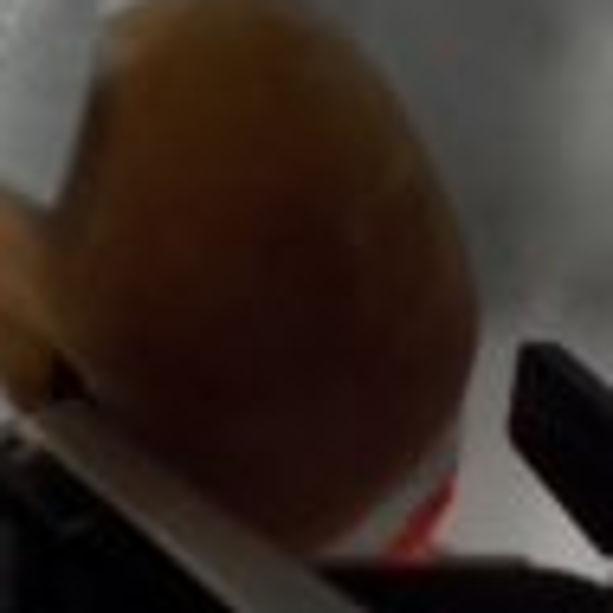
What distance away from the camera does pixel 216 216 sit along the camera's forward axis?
0.118 m

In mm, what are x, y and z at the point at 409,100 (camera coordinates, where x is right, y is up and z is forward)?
(23, 48, 184)

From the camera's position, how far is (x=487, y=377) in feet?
0.678

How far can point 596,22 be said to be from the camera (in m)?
0.184

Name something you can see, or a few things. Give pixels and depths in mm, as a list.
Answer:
- potato (235, 267): 119 mm

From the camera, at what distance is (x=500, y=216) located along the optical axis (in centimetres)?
19.4

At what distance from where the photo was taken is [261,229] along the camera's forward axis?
0.119 meters

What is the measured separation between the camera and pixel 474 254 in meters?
0.197

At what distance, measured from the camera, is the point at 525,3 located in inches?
7.10

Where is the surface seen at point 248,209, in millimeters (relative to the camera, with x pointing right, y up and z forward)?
(-9, 15, 118)

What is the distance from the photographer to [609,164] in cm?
19.4

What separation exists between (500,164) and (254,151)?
8.9 cm
